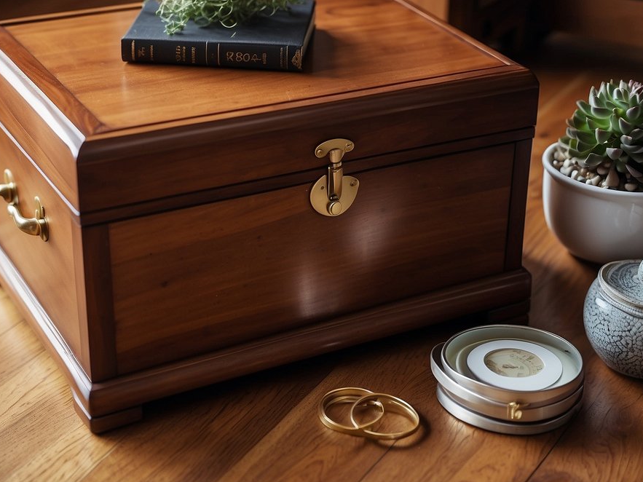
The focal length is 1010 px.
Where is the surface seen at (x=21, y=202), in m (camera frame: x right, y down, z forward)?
(-0.40, -0.05, 1.34)

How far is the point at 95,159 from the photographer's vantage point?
3.52 ft

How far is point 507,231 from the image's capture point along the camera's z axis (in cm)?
140

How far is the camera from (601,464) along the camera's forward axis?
1171 mm

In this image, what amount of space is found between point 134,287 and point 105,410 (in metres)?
0.15

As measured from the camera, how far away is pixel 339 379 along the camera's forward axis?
51.6 inches

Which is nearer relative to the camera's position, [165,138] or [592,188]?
[165,138]

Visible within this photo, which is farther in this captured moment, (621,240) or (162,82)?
(621,240)

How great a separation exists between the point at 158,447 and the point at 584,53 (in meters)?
1.67

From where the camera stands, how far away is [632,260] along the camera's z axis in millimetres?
1393

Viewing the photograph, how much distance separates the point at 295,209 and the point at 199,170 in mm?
143

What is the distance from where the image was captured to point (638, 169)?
1465 mm

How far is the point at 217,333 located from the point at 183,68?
1.11ft

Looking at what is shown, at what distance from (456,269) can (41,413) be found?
58cm

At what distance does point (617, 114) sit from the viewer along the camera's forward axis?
1432 millimetres

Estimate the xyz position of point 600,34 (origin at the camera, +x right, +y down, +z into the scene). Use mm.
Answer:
(656, -486, 2367)

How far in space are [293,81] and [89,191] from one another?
304 millimetres

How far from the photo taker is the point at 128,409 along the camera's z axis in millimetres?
1208

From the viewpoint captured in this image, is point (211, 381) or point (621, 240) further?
point (621, 240)

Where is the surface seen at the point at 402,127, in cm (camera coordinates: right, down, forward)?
(10, -14, 124)

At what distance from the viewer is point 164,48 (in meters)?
1.26
